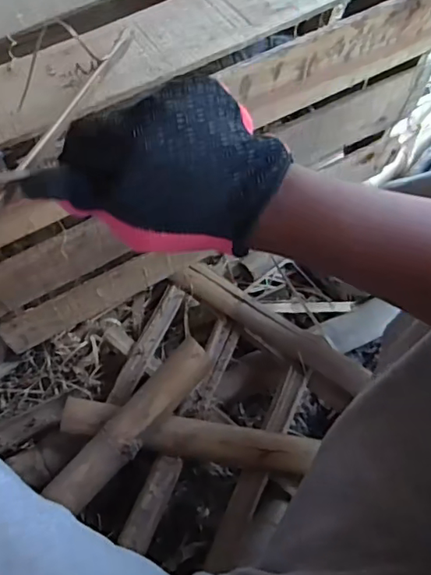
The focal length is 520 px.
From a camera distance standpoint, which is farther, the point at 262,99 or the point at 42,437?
the point at 42,437

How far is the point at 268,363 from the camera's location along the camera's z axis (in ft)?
2.387

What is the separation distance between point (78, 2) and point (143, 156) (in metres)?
0.303

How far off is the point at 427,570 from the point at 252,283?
1.530ft

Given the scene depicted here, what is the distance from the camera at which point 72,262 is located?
564 mm

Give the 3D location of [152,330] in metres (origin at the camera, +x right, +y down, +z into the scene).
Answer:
(-0.087, 0.056, 0.709)

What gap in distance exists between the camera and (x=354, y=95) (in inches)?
23.40

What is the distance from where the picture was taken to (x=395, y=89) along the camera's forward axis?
0.626 m

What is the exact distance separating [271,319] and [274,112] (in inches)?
11.40

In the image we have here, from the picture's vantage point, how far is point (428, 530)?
38.8 centimetres

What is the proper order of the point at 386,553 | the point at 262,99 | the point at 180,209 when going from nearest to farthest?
1. the point at 180,209
2. the point at 386,553
3. the point at 262,99

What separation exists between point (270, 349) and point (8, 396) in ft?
1.195

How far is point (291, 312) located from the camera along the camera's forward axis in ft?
2.633

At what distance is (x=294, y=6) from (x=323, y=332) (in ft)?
1.451

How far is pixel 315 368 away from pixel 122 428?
0.253 metres

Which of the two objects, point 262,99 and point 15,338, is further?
point 15,338

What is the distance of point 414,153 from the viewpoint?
0.873 metres

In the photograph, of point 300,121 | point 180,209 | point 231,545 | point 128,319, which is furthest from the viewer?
point 128,319

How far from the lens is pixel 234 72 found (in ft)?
1.463

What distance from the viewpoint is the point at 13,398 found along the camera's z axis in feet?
2.347

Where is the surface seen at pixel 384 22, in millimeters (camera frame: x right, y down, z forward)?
(161, -255, 501)

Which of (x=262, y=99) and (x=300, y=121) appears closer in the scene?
(x=262, y=99)

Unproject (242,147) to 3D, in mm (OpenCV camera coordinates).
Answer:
(15, -79, 290)
